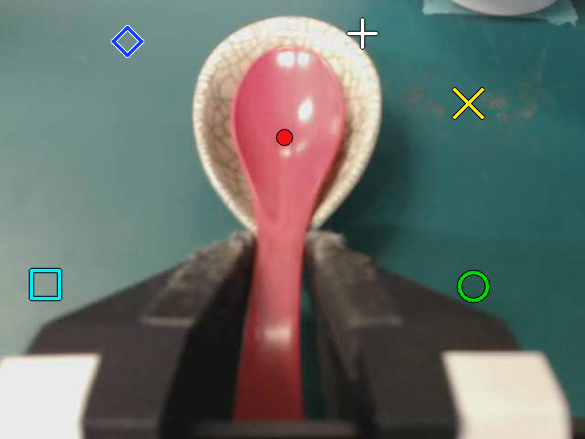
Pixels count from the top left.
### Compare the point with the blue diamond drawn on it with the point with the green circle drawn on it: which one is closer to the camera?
That's the point with the green circle drawn on it.

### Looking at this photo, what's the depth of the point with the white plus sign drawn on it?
25.3 centimeters from the camera.

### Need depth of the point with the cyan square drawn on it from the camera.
Roughly 19.5 centimeters.

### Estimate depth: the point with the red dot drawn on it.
The depth is 19.9 centimeters.

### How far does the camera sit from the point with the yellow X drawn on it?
About 23.4 centimeters.

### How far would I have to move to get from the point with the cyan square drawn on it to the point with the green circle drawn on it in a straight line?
Around 14.1 centimeters, point to point.

